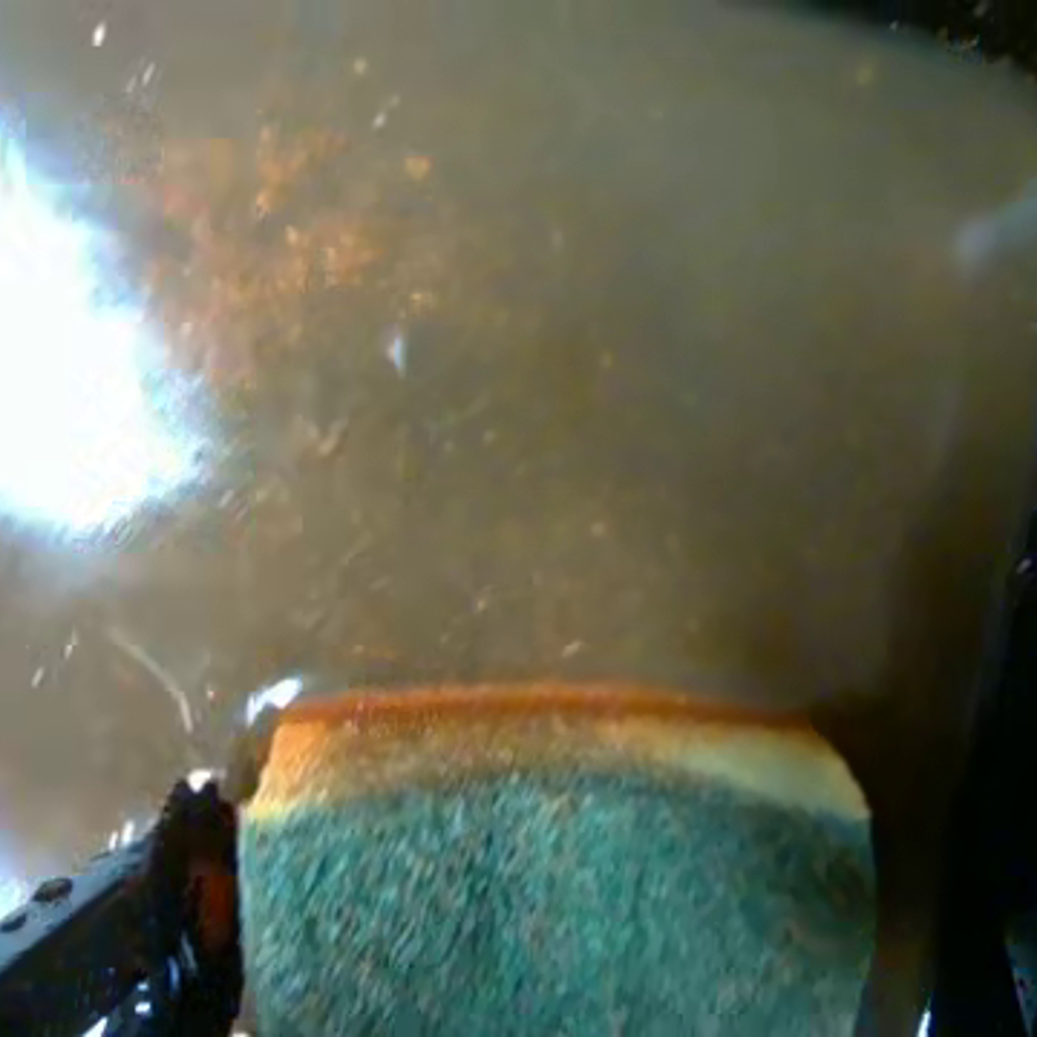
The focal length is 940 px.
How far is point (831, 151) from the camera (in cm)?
10.4
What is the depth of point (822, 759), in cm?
9.9
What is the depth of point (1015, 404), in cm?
10.8
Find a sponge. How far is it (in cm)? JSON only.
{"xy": [554, 882], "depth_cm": 8.9}
